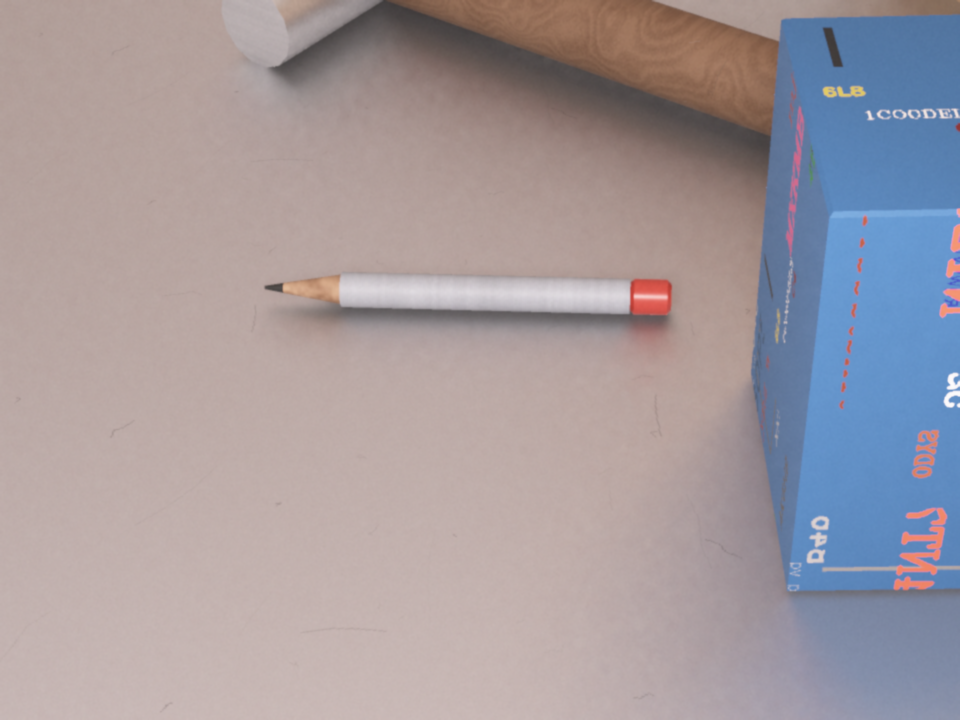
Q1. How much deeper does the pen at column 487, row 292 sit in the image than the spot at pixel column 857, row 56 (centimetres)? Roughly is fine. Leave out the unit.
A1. 9

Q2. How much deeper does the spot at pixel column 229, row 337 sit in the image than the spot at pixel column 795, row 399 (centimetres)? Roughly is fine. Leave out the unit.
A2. 9

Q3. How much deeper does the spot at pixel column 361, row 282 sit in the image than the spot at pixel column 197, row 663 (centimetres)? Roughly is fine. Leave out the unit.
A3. 8

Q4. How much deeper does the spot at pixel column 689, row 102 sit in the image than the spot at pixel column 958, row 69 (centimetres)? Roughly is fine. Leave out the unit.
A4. 16

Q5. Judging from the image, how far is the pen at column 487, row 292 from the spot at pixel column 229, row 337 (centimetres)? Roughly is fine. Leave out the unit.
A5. 6

